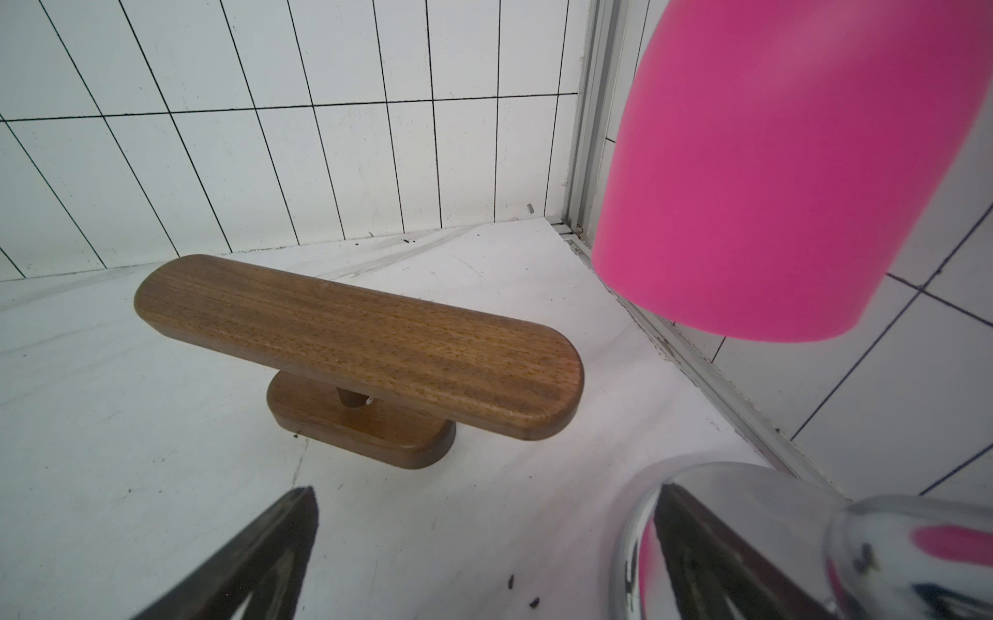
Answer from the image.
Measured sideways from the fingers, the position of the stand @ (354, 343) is 6 cm left.
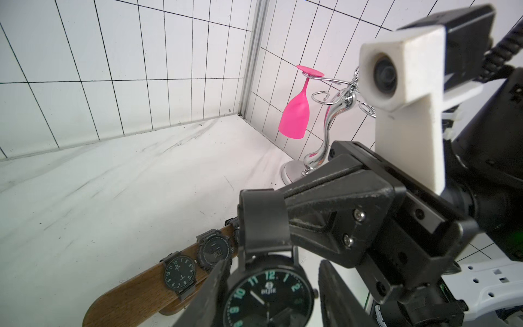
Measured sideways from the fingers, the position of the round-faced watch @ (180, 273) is 12 cm left.
